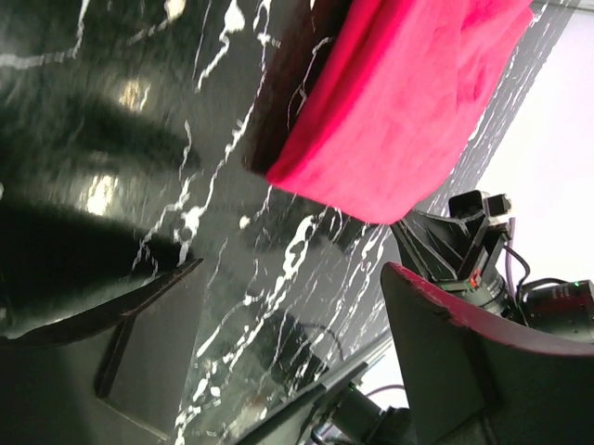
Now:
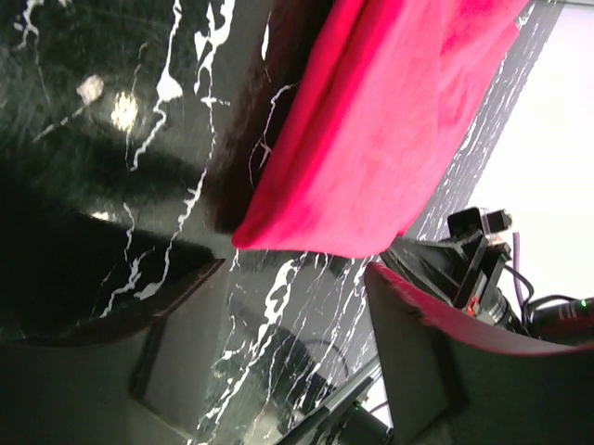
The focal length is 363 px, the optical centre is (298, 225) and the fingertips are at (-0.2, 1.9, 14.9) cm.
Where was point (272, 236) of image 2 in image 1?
[302, 177]
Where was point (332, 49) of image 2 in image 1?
[370, 5]
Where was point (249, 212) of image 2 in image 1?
[283, 152]
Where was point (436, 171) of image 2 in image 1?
[455, 146]
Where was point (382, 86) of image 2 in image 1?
[411, 47]
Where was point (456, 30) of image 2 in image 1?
[478, 5]
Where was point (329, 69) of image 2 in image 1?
[365, 23]
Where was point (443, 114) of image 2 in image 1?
[461, 90]
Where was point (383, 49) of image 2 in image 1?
[411, 12]
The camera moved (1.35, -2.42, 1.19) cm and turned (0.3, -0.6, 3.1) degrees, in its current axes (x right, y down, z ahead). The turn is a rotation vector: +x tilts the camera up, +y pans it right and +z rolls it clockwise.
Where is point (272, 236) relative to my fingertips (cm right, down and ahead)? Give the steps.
Same point in image 1: (302, 177)
Lens distortion: small
Corrected for the turn = (302, 177) rotated by (-0.3, 0.6, -3.1) degrees = (303, 179)
Disparity in y = 179 - 236 = -57 px
Pixels from centre = 179 - 225 = -46 px
Depth = (focal length * move down - pixels from centre * move ahead) / disparity = (363 * (-2.42) - (-46) * 1.19) / (-57) = (-878.46 - (-54.74)) / (-57) = -823.72 / (-57) = 14.5 cm
Right of the camera = (x - centre x) * depth / focal length = (272 - 298) * 14.5 / 363 = -1.0 cm
Down from the camera = (y - centre y) * depth / focal length = (236 - 225) * 14.5 / 363 = 0.4 cm
From the fingertips = (right, down, depth) - fingertips = (-1.0, 0.4, 14.5) - (-0.2, 1.9, 14.9) = (-0.8, -1.5, -0.4) cm
Between the fingers? maybe
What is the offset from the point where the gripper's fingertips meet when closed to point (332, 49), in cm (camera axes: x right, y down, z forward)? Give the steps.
Same point in image 1: (370, 5)
Lens distortion: small
Corrected for the turn = (370, 5) rotated by (-0.3, 0.6, -3.1) degrees = (362, 3)
Disparity in y = 3 - 49 = -46 px
Pixels from centre = 3 - 225 = -222 px
Depth = (focal length * move down - pixels from centre * move ahead) / disparity = (363 * (-2.42) - (-222) * 1.19) / (-46) = (-878.46 - (-264.18)) / (-46) = -614.28 / (-46) = 13.4 cm
Right of the camera = (x - centre x) * depth / focal length = (332 - 298) * 13.4 / 363 = 1.3 cm
Down from the camera = (y - centre y) * depth / focal length = (49 - 225) * 13.4 / 363 = -6.5 cm
From the fingertips = (right, down, depth) - fingertips = (1.3, -6.5, 13.4) - (-0.2, 1.9, 14.9) = (1.5, -8.4, -1.5) cm
Between the fingers? no
